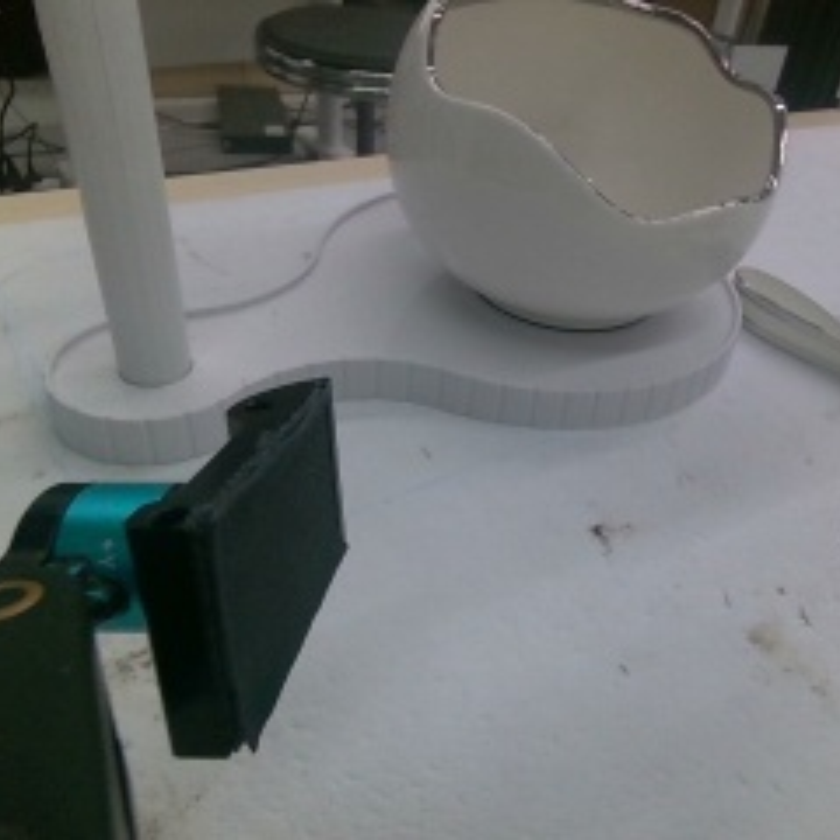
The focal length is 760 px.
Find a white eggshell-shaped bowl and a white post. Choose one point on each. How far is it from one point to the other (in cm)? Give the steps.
White eggshell-shaped bowl: pixel (544, 152), depth ≈ 20.7 cm
White post: pixel (127, 239), depth ≈ 19.1 cm
Gap in the image plane ≈ 10.9 cm
Depth gap = 20.7 - 19.1 = 1.6 cm
Distance = √(gap in the image plane² + depth gap²) = √(10.9² + 1.6²) = 11.0 cm
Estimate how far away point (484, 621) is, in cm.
18.6
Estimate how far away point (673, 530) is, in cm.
22.0
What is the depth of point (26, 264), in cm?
28.0
